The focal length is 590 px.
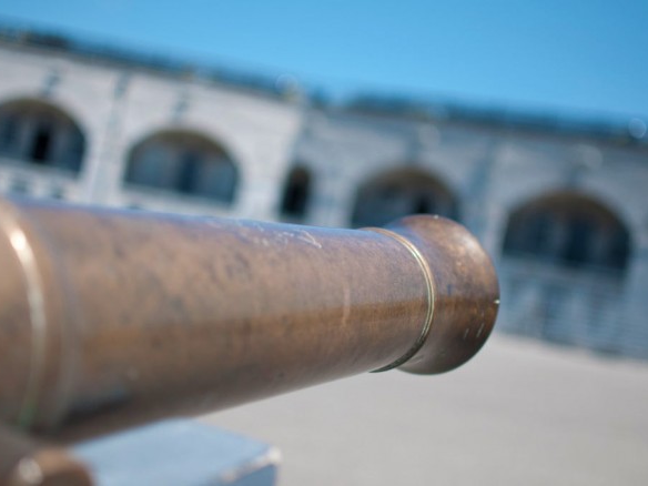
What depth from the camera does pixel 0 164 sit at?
2177 centimetres

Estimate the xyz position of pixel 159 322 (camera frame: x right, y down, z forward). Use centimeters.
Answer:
(-28, 13, 99)

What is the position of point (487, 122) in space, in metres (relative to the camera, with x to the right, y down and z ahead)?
(5.85, -4.30, 20.90)

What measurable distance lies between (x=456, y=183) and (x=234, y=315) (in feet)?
67.4

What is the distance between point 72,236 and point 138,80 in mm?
23500

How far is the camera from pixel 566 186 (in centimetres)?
1977

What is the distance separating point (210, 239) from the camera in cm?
116

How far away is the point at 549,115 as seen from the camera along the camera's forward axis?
20751 mm

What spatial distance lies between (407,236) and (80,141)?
26787 mm

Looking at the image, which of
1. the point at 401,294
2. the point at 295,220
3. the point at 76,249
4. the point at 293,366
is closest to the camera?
the point at 76,249

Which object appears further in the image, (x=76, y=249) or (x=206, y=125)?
(x=206, y=125)

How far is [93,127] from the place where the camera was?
22.3 m

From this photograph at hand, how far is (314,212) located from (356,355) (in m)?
20.3

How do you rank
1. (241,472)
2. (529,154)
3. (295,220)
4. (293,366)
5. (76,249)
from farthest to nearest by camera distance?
(295,220) → (529,154) → (241,472) → (293,366) → (76,249)

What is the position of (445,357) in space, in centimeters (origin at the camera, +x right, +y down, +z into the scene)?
(44, 42, 214)

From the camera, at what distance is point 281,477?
3404 mm

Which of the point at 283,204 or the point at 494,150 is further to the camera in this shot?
the point at 283,204

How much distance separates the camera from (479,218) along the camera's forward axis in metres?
20.3

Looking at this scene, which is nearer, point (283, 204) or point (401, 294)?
point (401, 294)

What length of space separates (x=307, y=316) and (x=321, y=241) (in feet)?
0.85

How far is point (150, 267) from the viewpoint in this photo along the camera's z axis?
3.29ft

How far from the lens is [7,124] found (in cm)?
2522

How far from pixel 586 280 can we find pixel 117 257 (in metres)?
20.8
